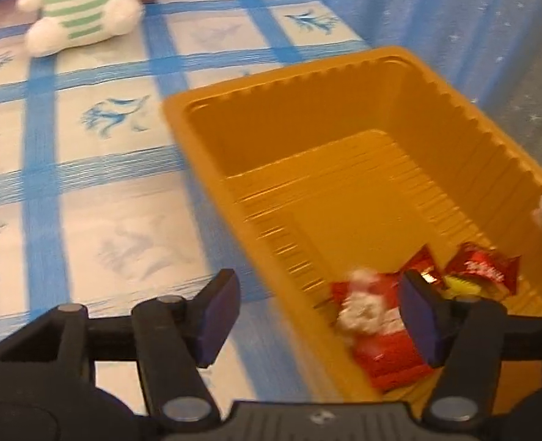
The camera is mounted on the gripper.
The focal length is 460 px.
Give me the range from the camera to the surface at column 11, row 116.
It's about 13 in away.
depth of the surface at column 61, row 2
Around 14 in.
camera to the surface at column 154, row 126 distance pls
That's 14 in.
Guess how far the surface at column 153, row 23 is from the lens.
About 17 in.
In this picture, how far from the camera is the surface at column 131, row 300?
Maybe 10 in.
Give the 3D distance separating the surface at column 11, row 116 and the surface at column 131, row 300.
8 in or so.
